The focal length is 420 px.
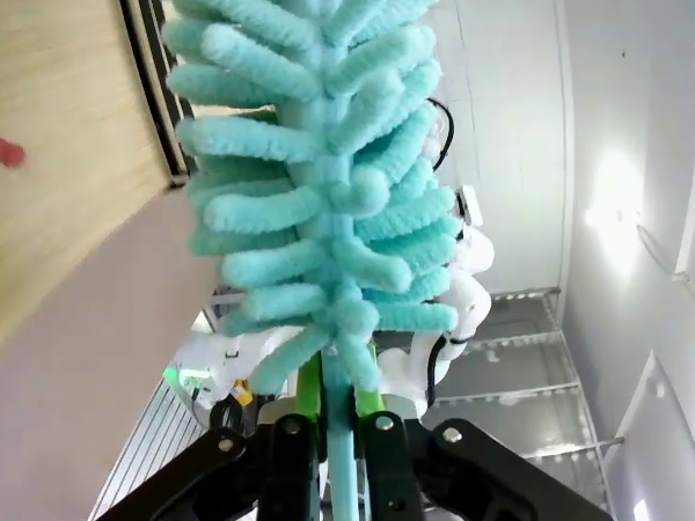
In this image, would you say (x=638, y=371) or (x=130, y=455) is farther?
(x=638, y=371)

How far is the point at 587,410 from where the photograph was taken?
2.90 m

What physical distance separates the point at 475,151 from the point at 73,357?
3.36 meters

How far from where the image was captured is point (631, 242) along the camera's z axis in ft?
7.95

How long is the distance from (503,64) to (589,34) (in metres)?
0.75

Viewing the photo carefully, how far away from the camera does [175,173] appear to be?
25.4 cm

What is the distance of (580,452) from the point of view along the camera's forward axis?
2.66 m

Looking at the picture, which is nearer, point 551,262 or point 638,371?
point 638,371

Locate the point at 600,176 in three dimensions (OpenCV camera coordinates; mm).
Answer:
(1910, -641, 2740)

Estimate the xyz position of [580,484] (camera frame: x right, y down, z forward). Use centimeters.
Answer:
(173.7, 164.4, 246.1)

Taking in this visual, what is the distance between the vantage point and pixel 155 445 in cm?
82.3

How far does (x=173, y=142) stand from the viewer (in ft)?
0.80

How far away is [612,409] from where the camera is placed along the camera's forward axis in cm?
275.4

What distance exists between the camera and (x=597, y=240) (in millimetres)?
2980

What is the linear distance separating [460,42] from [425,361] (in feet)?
9.04

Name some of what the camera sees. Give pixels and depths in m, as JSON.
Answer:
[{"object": "teal duster", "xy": [315, 182], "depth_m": 0.101}]

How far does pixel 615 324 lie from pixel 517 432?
44.53 inches

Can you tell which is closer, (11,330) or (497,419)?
(11,330)
